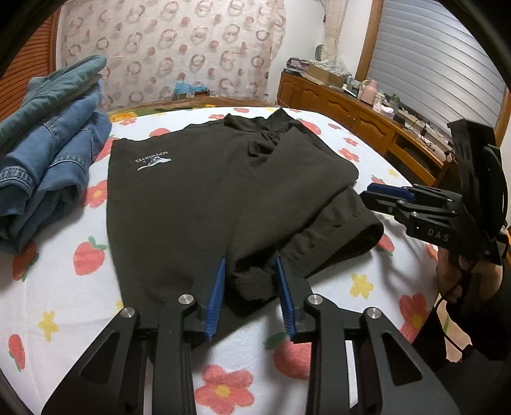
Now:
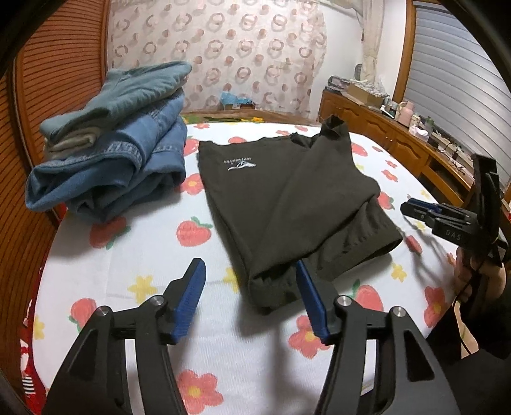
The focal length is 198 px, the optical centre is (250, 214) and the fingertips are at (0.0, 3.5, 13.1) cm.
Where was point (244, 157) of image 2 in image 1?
[160, 152]
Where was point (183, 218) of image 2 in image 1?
[81, 239]
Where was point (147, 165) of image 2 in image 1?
[40, 184]
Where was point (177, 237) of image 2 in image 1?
[73, 264]
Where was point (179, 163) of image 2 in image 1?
[72, 176]
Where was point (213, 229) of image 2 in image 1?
[107, 250]
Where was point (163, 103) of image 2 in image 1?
[68, 107]
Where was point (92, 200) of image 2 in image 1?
[5, 231]
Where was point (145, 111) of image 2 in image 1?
[42, 122]
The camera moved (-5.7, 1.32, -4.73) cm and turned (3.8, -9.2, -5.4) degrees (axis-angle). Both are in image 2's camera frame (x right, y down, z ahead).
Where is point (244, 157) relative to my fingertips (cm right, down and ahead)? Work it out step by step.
Match in image 1: (160, 152)
Lens distortion: too large to triangulate
Depth by eye ≈ 27.9 cm
Right of the camera ≈ -0.9 cm
Down from the camera ≈ -8.2 cm
Offset = (right, down, depth) - fingertips = (-0.9, -8.2, 27.9) - (0.0, 3.5, 13.1) = (-0.9, -11.7, 14.8) cm
If I closed now, would that point be between the fingertips? no
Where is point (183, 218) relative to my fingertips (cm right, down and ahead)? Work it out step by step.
Match in image 1: (81, 239)
Lens distortion: too large to triangulate
Depth by eye ≈ 18.6 cm
Right of the camera ≈ -6.5 cm
Down from the camera ≈ 0.4 cm
Offset = (right, down, depth) - fingertips = (-6.5, 0.4, 18.6) - (0.0, 3.5, 13.1) = (-6.5, -3.1, 5.5) cm
If I closed now, would that point be between the fingertips? no
